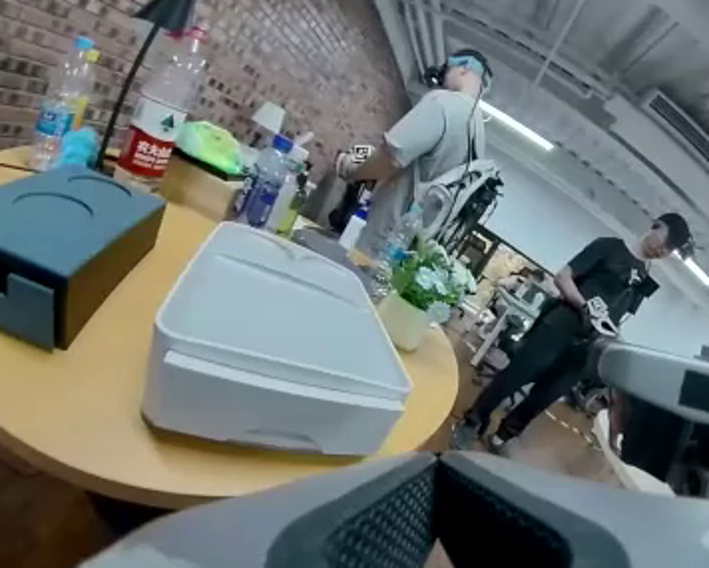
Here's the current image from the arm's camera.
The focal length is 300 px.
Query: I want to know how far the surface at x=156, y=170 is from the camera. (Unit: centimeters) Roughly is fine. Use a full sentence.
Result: The distance between the camera and the surface at x=156, y=170 comes out to 50 cm.
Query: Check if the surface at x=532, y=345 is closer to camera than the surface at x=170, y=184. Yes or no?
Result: No.
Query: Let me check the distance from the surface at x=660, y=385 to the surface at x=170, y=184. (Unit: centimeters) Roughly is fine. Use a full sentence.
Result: The distance of the surface at x=660, y=385 from the surface at x=170, y=184 is about 76 cm.
